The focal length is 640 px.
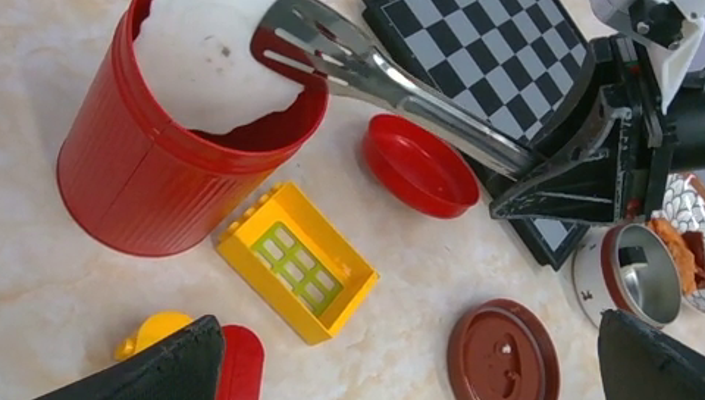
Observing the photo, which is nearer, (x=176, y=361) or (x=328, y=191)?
(x=176, y=361)

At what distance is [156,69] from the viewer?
0.320 meters

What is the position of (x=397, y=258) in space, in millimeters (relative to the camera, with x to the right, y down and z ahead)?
(38, 48, 525)

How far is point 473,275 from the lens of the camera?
564 millimetres

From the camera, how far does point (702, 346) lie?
2.380ft

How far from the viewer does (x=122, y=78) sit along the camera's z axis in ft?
0.970

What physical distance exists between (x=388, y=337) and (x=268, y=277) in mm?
117

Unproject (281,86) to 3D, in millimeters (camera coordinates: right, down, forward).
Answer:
(-35, -57, 331)

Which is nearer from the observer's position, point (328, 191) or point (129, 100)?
point (129, 100)

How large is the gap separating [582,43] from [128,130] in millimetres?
644

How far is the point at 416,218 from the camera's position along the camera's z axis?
55.3 cm

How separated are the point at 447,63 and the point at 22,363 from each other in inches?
17.36

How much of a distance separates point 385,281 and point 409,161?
11.6 cm

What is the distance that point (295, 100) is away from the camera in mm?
351

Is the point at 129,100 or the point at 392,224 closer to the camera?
the point at 129,100

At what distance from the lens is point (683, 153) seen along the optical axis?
33.6 cm

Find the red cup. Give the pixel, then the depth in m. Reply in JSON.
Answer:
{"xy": [134, 171], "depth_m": 0.329}

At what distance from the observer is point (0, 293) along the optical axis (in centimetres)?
36.6
